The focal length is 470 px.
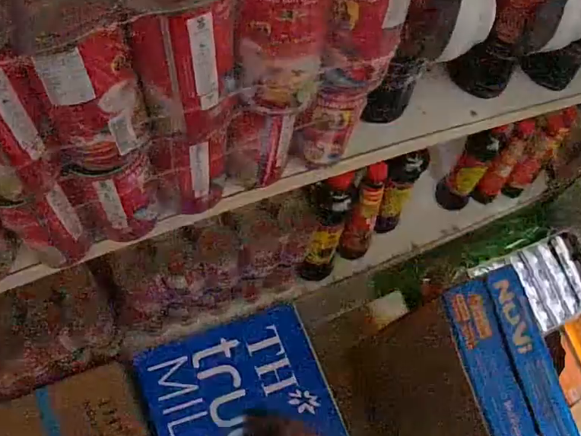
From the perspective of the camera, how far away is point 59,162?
22.7cm

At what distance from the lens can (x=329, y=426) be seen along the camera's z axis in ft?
2.06

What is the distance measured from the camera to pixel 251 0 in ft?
0.66

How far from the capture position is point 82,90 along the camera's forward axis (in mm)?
195

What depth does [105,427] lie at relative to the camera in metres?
0.56

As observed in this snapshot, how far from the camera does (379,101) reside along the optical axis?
38.1 centimetres

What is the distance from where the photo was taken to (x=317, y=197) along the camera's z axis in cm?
58.9

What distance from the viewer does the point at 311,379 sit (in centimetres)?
65.0

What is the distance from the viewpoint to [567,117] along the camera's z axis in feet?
2.44
